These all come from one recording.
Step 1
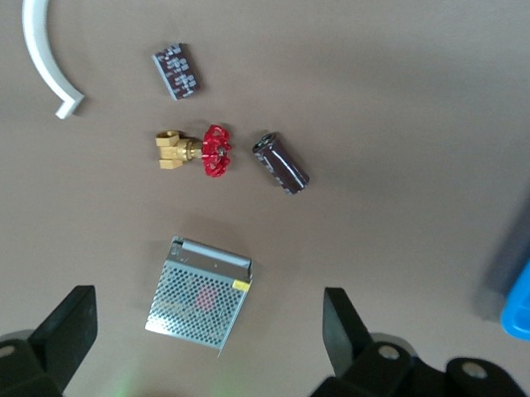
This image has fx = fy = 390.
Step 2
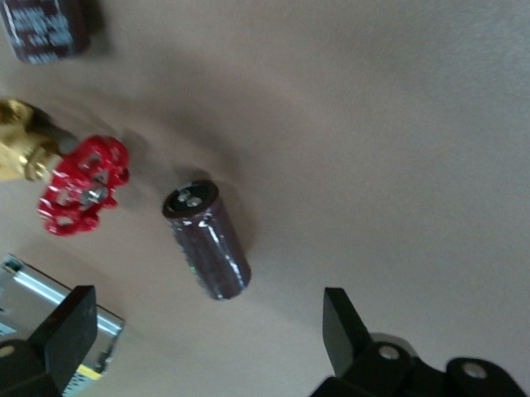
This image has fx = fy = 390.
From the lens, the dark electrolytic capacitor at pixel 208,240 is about 18.5cm away.
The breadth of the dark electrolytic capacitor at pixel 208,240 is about 2.8cm.
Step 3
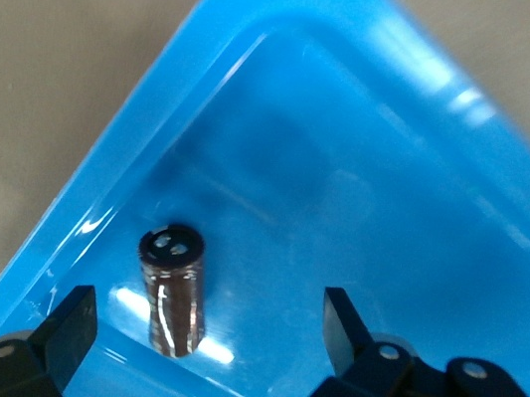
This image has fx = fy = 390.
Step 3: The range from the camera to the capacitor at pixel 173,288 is 16.2cm.
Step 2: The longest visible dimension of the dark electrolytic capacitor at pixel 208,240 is 6.5cm.
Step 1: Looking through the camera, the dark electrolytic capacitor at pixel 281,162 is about 38.1cm away.
